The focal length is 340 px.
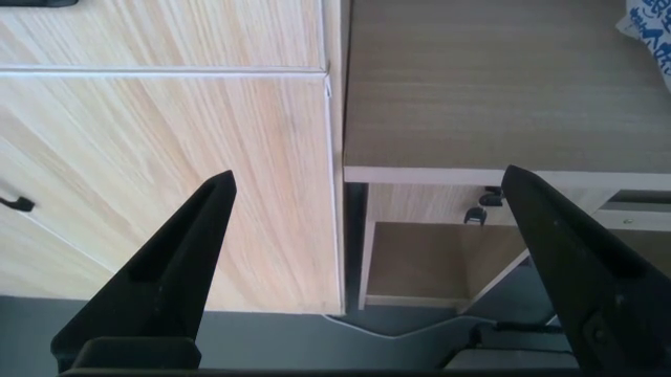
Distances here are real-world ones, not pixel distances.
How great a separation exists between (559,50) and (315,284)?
21.80 inches

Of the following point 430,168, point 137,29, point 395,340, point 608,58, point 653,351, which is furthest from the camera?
point 395,340

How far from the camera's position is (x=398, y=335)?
951 millimetres

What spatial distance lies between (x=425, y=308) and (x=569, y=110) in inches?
28.13

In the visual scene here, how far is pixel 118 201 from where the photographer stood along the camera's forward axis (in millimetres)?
470

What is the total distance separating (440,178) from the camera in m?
0.374

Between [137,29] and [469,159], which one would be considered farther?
[469,159]

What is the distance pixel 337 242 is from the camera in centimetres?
53.8

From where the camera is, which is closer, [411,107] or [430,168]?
[430,168]

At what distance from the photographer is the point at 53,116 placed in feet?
1.118

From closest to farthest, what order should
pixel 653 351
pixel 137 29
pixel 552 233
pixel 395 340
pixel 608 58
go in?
pixel 653 351 < pixel 552 233 < pixel 137 29 < pixel 608 58 < pixel 395 340

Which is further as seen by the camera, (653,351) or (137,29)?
(137,29)

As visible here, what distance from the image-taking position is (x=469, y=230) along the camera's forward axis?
896 mm

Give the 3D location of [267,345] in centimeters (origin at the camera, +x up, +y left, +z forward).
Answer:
(-40.0, 17.2, 94.5)

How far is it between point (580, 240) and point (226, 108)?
29.1cm

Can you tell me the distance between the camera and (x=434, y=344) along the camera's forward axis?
3.073 ft

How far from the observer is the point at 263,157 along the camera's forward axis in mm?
372

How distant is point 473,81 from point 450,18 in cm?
14.4

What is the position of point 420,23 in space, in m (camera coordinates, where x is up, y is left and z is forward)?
(0.251, -0.129, 0.513)

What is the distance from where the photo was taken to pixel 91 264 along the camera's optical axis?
693mm

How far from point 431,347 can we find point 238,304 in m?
0.514

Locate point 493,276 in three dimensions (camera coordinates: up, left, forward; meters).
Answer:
(-0.170, -0.335, 0.736)

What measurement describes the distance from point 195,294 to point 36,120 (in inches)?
14.64
